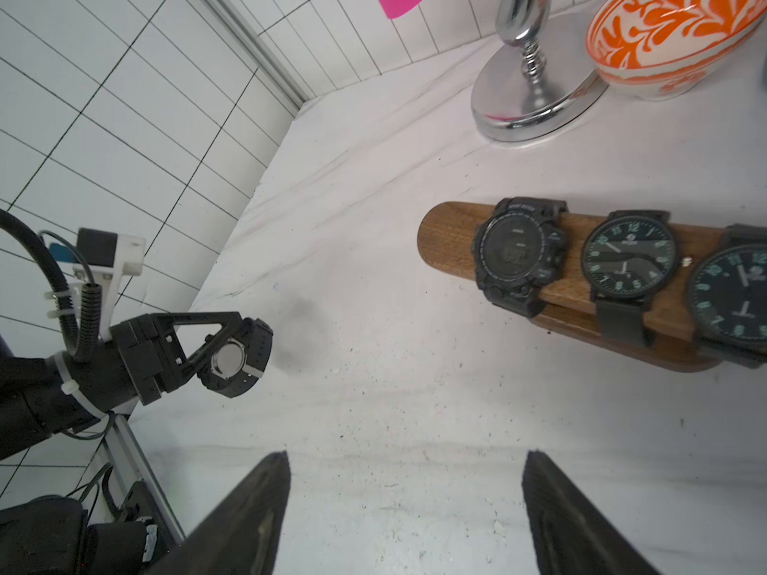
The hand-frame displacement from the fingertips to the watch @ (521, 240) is 0.066 m to the right, 0.027 m up and 0.117 m forward.
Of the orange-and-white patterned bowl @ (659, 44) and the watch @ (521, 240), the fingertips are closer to the watch.
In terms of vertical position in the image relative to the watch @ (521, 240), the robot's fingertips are further down.
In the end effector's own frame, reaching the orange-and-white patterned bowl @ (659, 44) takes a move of 0.220 m to the right, 0.139 m up and 0.279 m forward.
